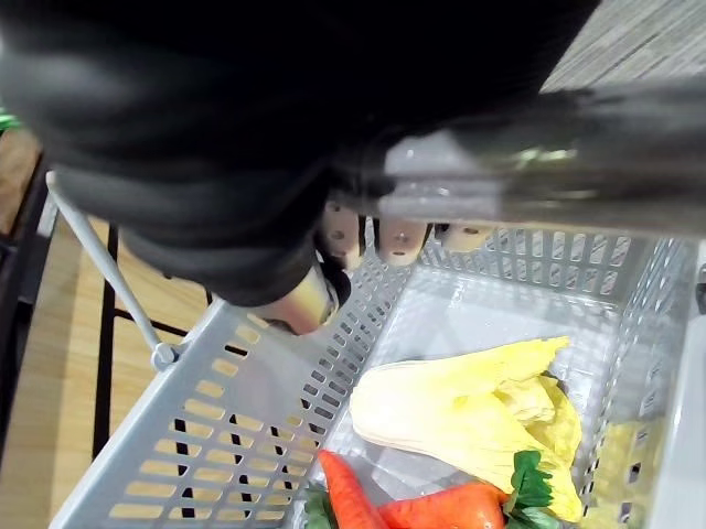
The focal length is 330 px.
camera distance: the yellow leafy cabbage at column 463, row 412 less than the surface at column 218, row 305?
No
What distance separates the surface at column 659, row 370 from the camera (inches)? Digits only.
5.8
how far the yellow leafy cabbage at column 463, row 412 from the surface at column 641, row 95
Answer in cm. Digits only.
24.1
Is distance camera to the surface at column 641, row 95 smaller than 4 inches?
Yes
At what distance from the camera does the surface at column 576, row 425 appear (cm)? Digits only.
23.9
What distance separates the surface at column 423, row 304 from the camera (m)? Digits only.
0.343
